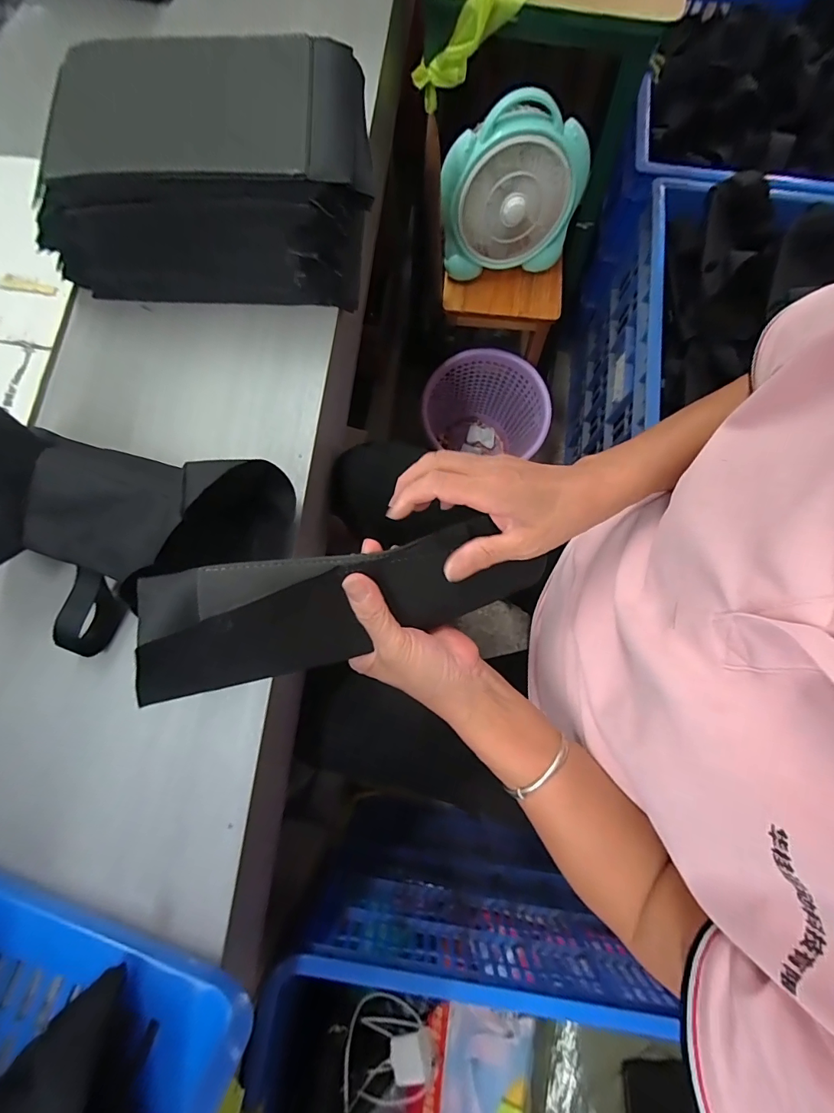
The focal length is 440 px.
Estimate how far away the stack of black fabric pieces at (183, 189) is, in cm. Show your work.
Edges: (38, 172), (372, 172)
Actual span: about 33.5 cm
Span in the image = 372 - 38 = 334 px
Distance = focal length * actual span / span in the image = 440 * 33.5 / 334 = 44.1 cm
